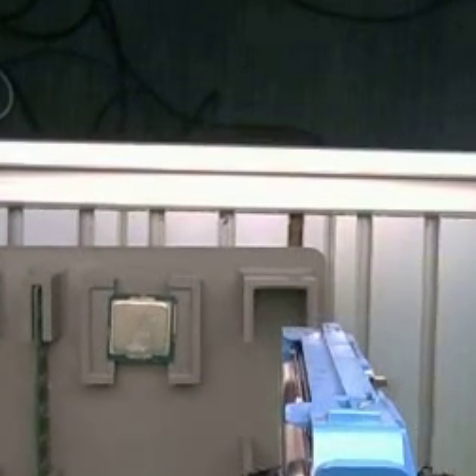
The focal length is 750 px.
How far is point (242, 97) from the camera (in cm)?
125.2
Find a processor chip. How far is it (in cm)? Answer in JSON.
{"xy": [136, 331], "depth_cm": 40.9}
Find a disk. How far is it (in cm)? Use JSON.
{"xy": [340, 412], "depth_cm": 15.1}
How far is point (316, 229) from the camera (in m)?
0.434
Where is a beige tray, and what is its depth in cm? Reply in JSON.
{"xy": [204, 412], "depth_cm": 42.4}
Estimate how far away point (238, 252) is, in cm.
42.4
